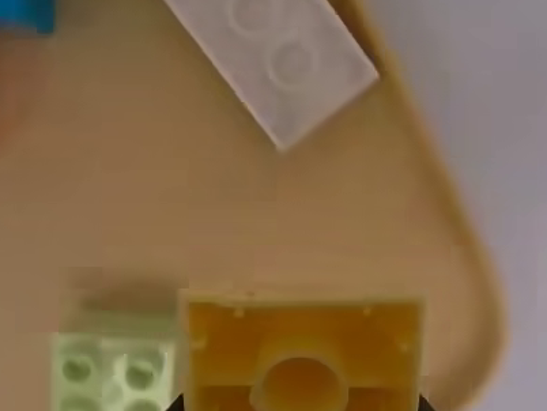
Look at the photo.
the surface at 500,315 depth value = 158 millimeters
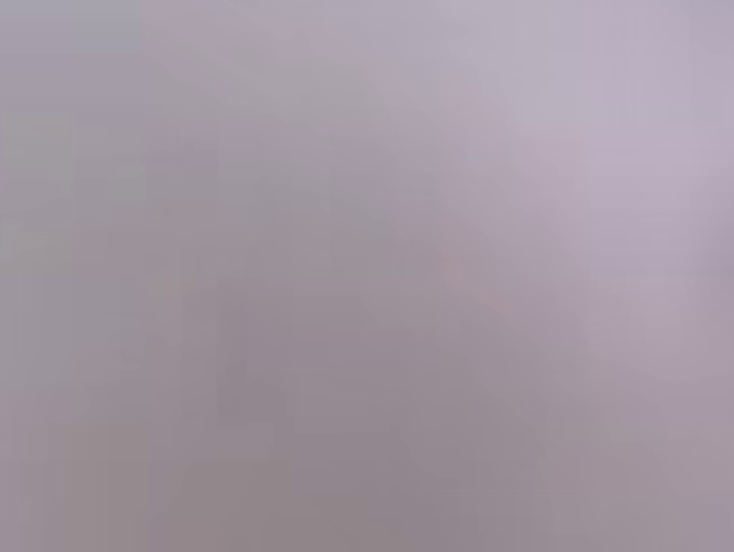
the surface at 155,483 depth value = 218 millimeters
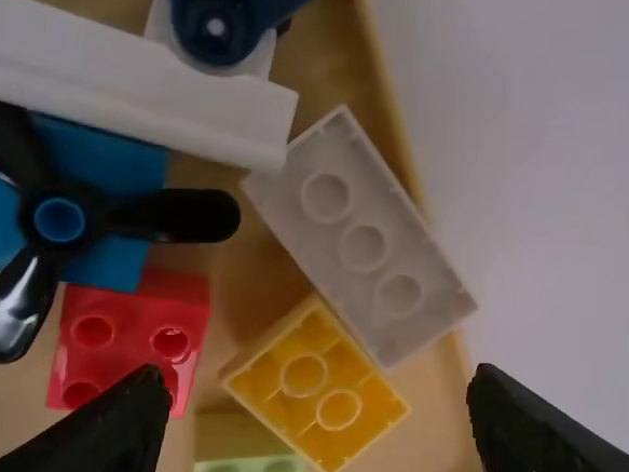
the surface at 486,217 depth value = 139 millimeters
